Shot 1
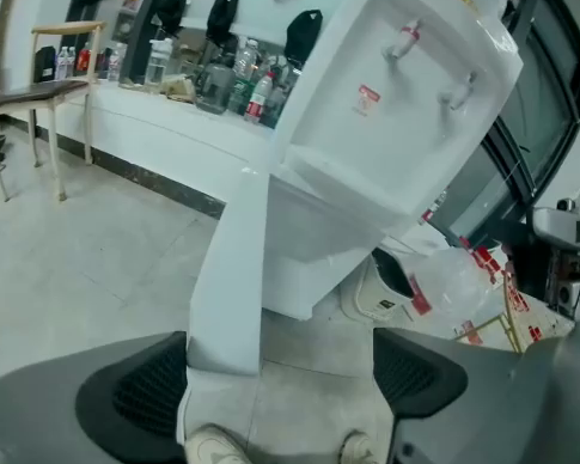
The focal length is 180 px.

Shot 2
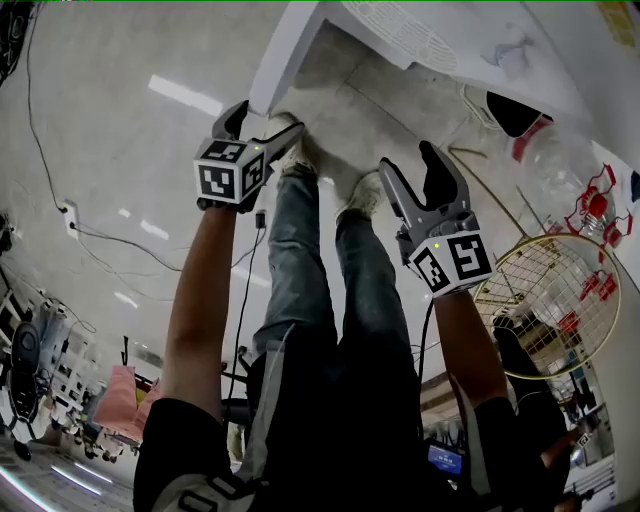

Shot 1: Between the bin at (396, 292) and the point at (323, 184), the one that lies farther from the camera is the bin at (396, 292).
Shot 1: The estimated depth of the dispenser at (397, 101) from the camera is 22.5 cm.
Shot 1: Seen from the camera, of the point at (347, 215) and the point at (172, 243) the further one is the point at (172, 243).
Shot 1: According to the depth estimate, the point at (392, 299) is 54.8 cm from the camera.
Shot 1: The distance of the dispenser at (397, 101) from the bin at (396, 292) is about 52.5 cm.
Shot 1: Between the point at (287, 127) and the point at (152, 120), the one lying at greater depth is the point at (152, 120).
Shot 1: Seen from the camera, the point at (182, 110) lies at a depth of 51.0 cm.
